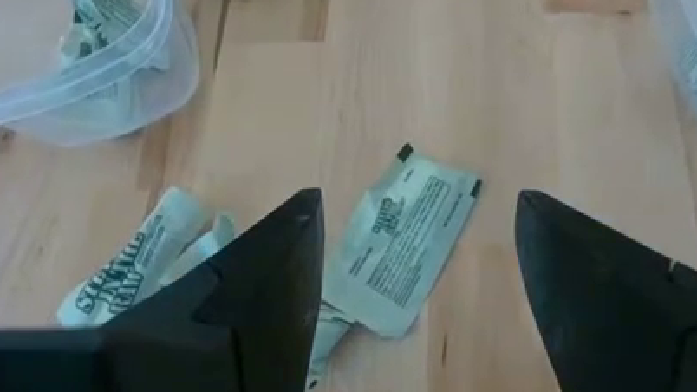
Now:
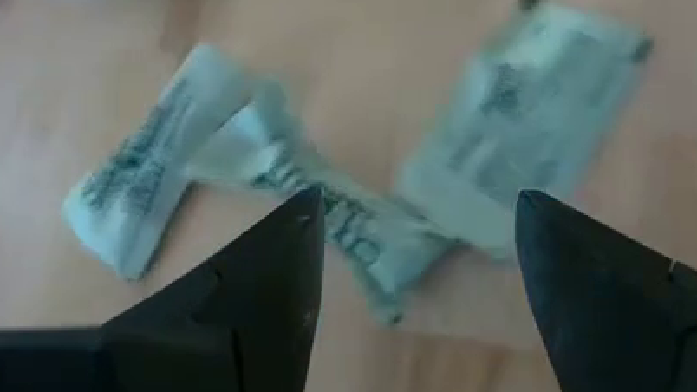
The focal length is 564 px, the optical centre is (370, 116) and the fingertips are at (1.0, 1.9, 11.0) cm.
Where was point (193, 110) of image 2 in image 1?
[166, 235]
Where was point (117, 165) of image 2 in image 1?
[106, 277]
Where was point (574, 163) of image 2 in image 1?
[432, 268]
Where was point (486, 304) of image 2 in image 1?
[378, 370]
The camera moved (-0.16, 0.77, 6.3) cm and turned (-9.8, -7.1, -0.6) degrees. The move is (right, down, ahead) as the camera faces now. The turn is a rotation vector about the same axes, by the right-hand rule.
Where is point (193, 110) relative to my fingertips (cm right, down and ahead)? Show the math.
Match in image 1: (166, 235)
Lens distortion: small
With the camera's turn undone = (166, 235) rotated by (9.8, 7.1, 0.6) degrees = (245, 133)
Shift in x = 245 - 193 = 52 px
Pixels from centre = 245 - 370 = -125 px
Depth = (focal length * move right - pixels from centre * move ahead) / shift = (564 * (-0.16) - (-125) * 6.3) / 52 = (-90.24 - (-787.5)) / 52 = 697.26 / 52 = 13.4 cm
Right of the camera = (x - centre x) * depth / focal length = (193 - 370) * 13.4 / 564 = -4.2 cm
Down from the camera = (y - centre y) * depth / focal length = (110 - 116) * 13.4 / 564 = -0.1 cm
Offset = (right, down, depth) - fingertips = (-4.2, -0.1, 13.4) - (1.0, 1.9, 11.0) = (-5.2, -2.0, 2.4) cm
If I closed now, would that point be between the fingertips? no
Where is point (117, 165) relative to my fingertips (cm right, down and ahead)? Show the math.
Match in image 1: (106, 277)
Lens distortion: small
With the camera's turn undone = (106, 277) rotated by (9.8, 7.1, 0.6) degrees = (193, 169)
Shift in x = 193 - 117 = 76 px
Pixels from centre = 193 - 370 = -177 px
Depth = (focal length * move right - pixels from centre * move ahead) / shift = (564 * (-0.16) - (-177) * 6.3) / 76 = (-90.24 - (-1115.1)) / 76 = 1024.86 / 76 = 13.5 cm
Right of the camera = (x - centre x) * depth / focal length = (117 - 370) * 13.5 / 564 = -6.1 cm
Down from the camera = (y - centre y) * depth / focal length = (165 - 116) * 13.5 / 564 = 1.2 cm
Offset = (right, down, depth) - fingertips = (-6.1, 1.2, 13.5) - (1.0, 1.9, 11.0) = (-7.1, -0.7, 2.5) cm
If I closed now, would that point be between the fingertips? no
